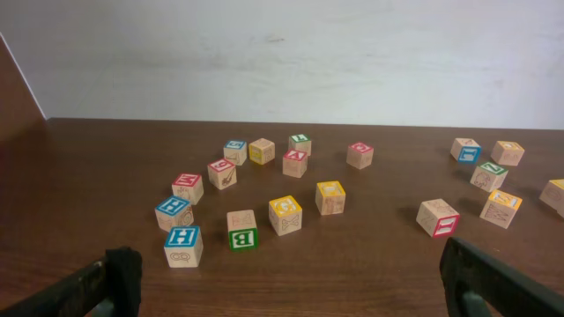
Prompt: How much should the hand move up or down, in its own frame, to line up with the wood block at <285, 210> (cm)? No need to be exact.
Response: down: 13

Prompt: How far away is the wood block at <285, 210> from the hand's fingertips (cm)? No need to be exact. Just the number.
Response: 24

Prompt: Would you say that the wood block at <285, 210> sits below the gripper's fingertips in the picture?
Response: no

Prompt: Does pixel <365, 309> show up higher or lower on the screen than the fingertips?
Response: lower

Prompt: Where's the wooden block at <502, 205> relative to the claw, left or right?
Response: right

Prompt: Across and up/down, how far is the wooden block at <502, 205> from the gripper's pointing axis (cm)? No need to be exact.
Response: right: 27 / down: 13

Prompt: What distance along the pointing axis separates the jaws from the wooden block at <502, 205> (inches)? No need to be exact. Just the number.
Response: 8

